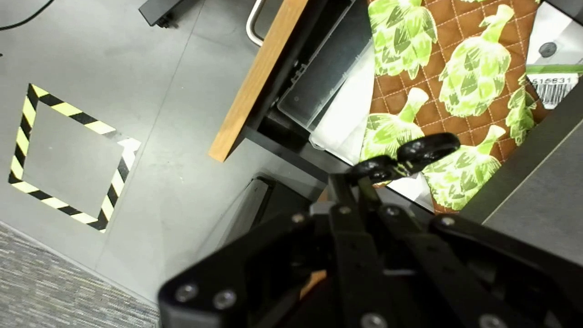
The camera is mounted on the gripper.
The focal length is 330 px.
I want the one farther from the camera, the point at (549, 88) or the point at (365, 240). the point at (549, 88)
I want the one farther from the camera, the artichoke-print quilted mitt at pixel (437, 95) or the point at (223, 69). the point at (223, 69)
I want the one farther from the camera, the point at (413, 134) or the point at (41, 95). the point at (41, 95)
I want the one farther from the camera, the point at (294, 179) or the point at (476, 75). the point at (294, 179)
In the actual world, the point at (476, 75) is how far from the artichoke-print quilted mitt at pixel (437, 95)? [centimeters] 3.9 cm
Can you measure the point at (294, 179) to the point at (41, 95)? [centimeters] 98.9 cm
